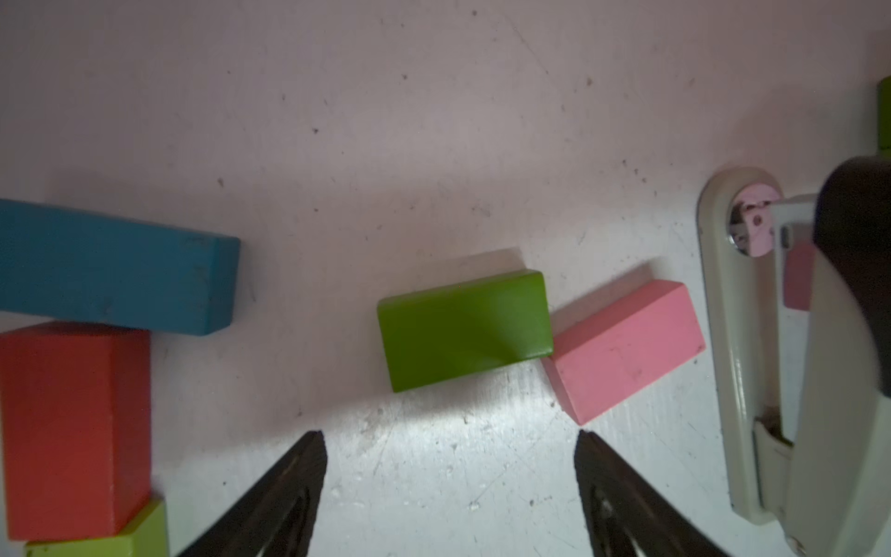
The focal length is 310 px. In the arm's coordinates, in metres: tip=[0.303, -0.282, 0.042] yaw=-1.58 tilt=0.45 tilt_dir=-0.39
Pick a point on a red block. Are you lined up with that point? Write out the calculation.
Red block: at (85, 374)
Spot straight below the gripper: (434, 406)
Gap right in the image ~ -0.107 m
Gap up in the image ~ 0.022 m
Image right, in the arm's axes = (cos(yaw), sin(yaw)) = (cos(-1.58), sin(-1.58)) = (-0.009, -1.000)
Image up, in the arm's axes = (-sin(yaw), cos(yaw)) = (1.000, -0.009)
Move = gap right * image right + gap up * image up = -0.107 * (-0.009, -1.000) + 0.022 * (1.000, -0.009) = (0.023, 0.107) m
Target = tip + move = (0.303, -0.282) + (0.023, 0.107) = (0.326, -0.175) m
Distance to move = sqrt(0.023**2 + 0.107**2) = 0.109 m
Lined up (within 0.02 m)? 0.109 >= 0.02, so no
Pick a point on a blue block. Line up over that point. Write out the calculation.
Blue block: at (88, 268)
Spot straight below the gripper: (434, 406)
Gap right in the image ~ -0.104 m
Gap up in the image ~ 0.052 m
Image right, in the arm's axes = (cos(yaw), sin(yaw)) = (cos(-1.58), sin(-1.58)) = (-0.009, -1.000)
Image up, in the arm's axes = (-sin(yaw), cos(yaw)) = (1.000, -0.009)
Move = gap right * image right + gap up * image up = -0.104 * (-0.009, -1.000) + 0.052 * (1.000, -0.009) = (0.053, 0.104) m
Target = tip + move = (0.303, -0.282) + (0.053, 0.104) = (0.356, -0.178) m
Distance to move = sqrt(0.053**2 + 0.104**2) = 0.117 m
Lined up to begin with (within 0.02 m)? 0.117 >= 0.02, so no
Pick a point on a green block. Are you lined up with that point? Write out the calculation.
Green block: at (478, 326)
Spot straight below the gripper: (434, 406)
Gap right in the image ~ 0.013 m
Gap up in the image ~ 0.033 m
Image right, in the arm's axes = (cos(yaw), sin(yaw)) = (cos(-1.58), sin(-1.58)) = (-0.009, -1.000)
Image up, in the arm's axes = (-sin(yaw), cos(yaw)) = (1.000, -0.009)
Move = gap right * image right + gap up * image up = 0.013 * (-0.009, -1.000) + 0.033 * (1.000, -0.009) = (0.033, -0.013) m
Target = tip + move = (0.303, -0.282) + (0.033, -0.013) = (0.336, -0.295) m
Distance to move = sqrt(0.033**2 + (-0.013)**2) = 0.035 m
Lined up (within 0.02 m)? 0.035 >= 0.02, so no
